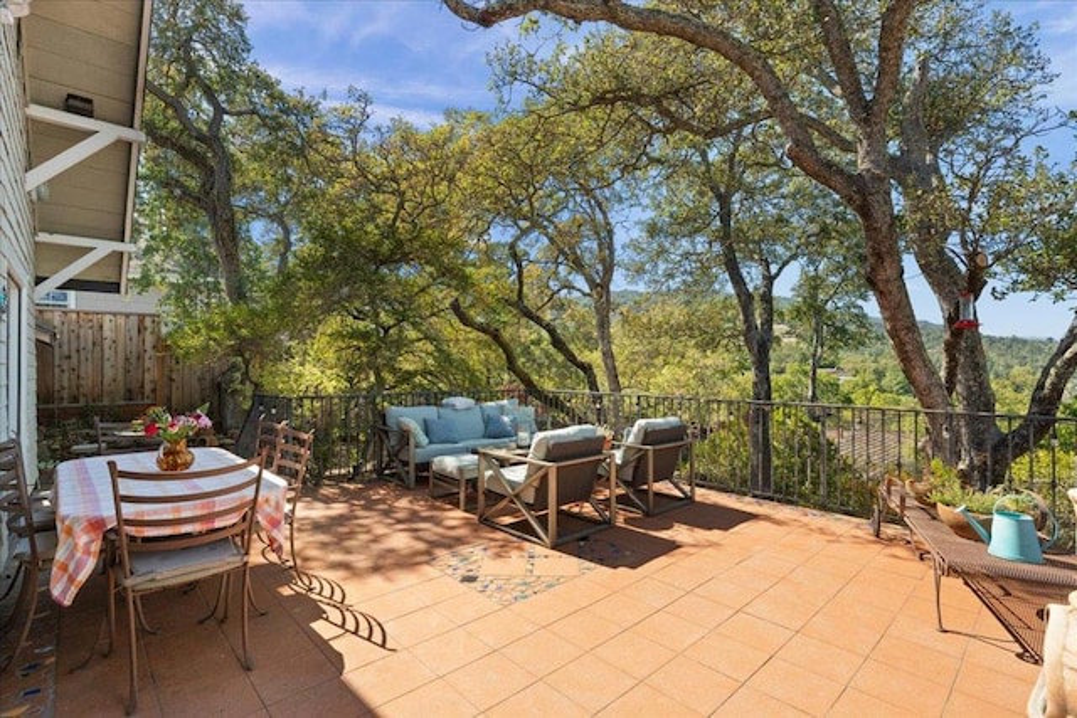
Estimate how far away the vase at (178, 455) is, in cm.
360.5
